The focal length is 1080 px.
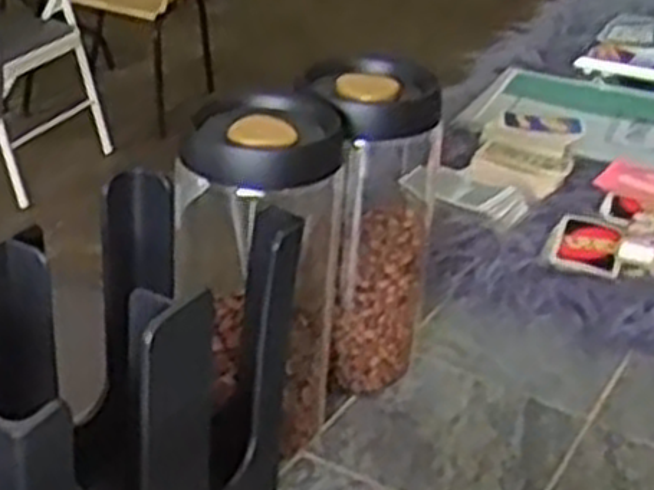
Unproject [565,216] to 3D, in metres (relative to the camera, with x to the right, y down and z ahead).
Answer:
(0.220, -0.027, 1.026)

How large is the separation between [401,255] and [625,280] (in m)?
0.248

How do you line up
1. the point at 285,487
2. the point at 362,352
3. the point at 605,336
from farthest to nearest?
the point at 605,336, the point at 362,352, the point at 285,487

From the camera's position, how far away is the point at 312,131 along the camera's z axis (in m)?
0.672

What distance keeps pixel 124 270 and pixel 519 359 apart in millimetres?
342

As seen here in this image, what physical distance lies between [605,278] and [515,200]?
5.91 inches

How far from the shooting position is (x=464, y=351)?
0.868 meters

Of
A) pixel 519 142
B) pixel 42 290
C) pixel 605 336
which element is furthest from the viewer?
pixel 519 142

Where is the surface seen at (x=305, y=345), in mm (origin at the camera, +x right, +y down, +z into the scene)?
(-15, 68, 740)

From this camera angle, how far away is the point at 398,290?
30.29 inches

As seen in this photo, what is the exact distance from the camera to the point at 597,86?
1.387 m

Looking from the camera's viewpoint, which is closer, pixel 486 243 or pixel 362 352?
pixel 362 352

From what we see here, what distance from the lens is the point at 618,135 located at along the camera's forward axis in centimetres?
124.5

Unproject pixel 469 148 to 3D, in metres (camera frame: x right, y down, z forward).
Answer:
(0.145, -0.099, 1.124)

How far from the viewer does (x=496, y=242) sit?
3.152 feet

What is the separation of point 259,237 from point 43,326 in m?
0.130

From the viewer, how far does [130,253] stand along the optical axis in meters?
0.669

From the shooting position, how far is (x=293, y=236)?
0.609 m

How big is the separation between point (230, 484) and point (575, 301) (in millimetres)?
388

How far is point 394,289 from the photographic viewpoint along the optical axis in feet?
2.515

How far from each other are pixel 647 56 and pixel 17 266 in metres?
1.101
